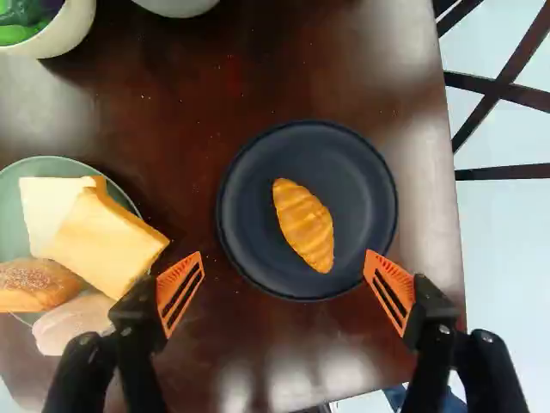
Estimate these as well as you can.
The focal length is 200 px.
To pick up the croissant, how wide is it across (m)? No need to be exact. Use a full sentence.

The true width of the croissant is 0.07m.

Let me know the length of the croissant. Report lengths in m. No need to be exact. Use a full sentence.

Measured end to end, the croissant is approximately 0.12m.

